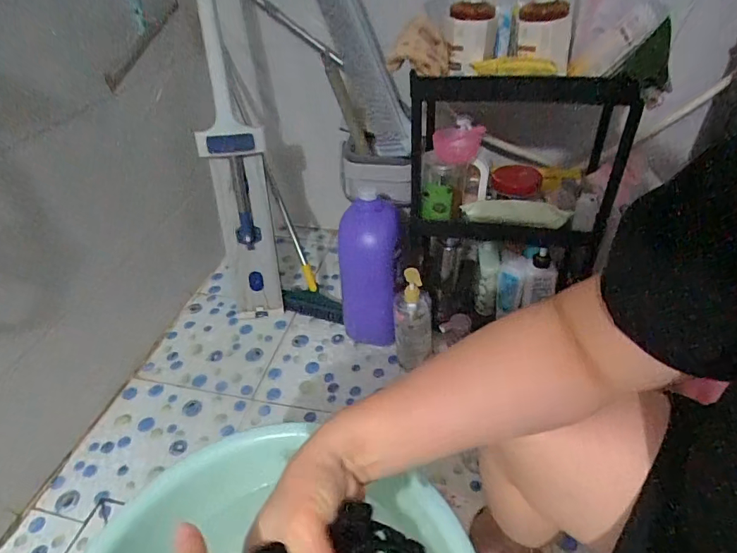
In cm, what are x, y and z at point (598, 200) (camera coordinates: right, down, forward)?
(39.4, -13.0, 77.6)

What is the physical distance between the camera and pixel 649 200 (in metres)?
0.300

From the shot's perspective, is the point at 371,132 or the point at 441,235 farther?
the point at 371,132

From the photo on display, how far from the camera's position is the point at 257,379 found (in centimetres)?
100.2

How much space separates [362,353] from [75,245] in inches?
27.54

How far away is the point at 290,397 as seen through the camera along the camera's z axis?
0.966m

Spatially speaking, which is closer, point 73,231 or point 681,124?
point 681,124

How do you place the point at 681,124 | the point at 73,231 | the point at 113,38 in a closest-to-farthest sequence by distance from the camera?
the point at 681,124
the point at 113,38
the point at 73,231

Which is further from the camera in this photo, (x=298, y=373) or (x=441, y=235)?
(x=298, y=373)

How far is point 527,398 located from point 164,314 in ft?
3.332

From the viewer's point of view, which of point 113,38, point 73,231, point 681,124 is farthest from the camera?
point 73,231

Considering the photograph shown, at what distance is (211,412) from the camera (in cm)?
94.4

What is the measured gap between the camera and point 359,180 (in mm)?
1042

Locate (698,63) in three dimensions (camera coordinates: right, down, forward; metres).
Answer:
(0.480, -0.309, 0.659)

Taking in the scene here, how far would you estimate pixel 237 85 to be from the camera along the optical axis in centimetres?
113.9

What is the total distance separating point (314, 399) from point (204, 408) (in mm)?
230

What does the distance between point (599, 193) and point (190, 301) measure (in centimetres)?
95.9

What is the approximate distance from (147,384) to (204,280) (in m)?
0.298

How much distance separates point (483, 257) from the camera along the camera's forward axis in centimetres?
99.0

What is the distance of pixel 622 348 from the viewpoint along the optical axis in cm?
29.1

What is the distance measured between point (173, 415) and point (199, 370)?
0.377ft

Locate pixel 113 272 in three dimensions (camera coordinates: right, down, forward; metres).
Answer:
(-0.596, -0.009, 1.062)

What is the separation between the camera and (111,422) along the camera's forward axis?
93.3 cm
